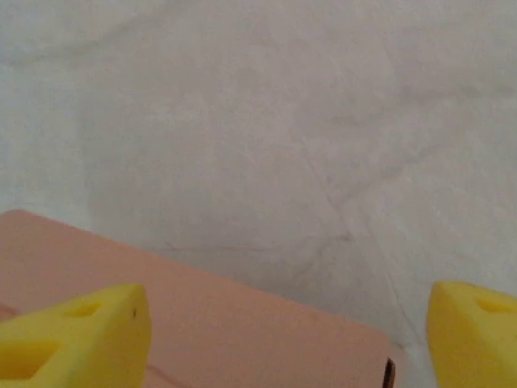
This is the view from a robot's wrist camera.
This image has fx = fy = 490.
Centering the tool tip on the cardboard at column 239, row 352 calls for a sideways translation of 0.5 inches left.
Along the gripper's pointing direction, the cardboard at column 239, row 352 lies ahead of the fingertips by 1.0 inches.
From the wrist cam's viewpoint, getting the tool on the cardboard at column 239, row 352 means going down.
